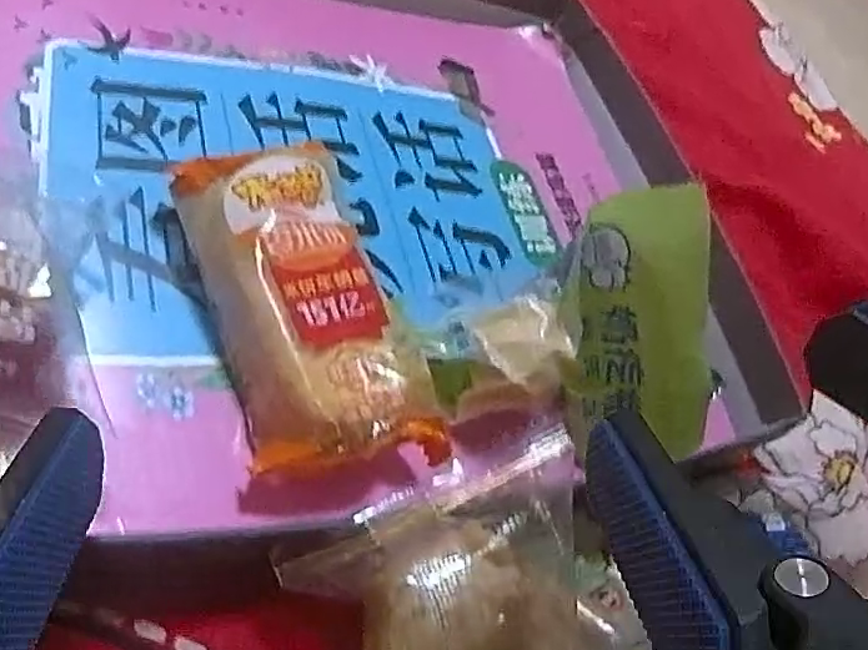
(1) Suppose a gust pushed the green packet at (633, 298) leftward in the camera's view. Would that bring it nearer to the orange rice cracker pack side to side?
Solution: yes
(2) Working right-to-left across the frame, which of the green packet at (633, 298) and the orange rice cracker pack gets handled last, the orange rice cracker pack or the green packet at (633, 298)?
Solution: the orange rice cracker pack
